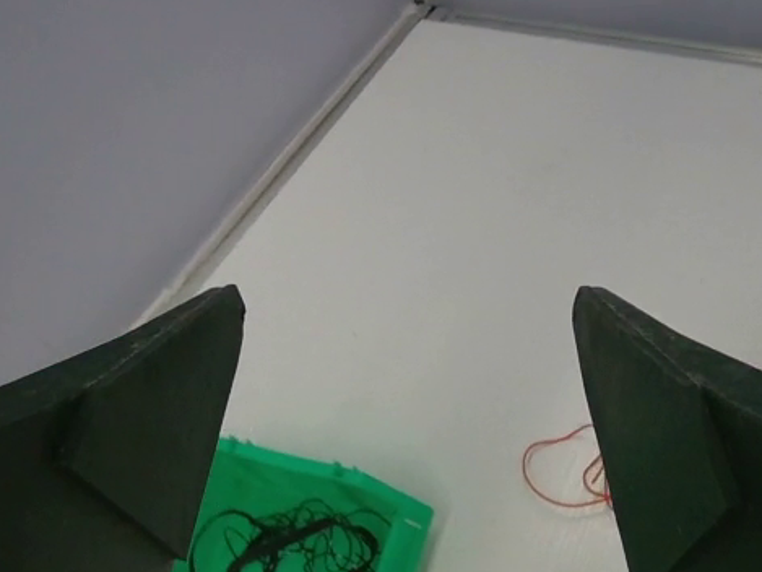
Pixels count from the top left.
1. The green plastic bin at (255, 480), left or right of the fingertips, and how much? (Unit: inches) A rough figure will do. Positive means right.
-5
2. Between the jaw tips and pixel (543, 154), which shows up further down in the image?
the jaw tips
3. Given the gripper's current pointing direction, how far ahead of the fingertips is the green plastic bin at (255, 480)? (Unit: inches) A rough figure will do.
3
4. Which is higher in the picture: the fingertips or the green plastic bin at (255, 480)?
the fingertips
